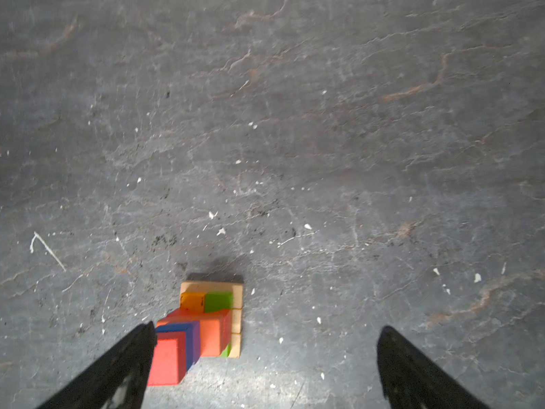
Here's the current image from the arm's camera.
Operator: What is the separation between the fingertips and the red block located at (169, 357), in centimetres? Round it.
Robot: 11 centimetres.
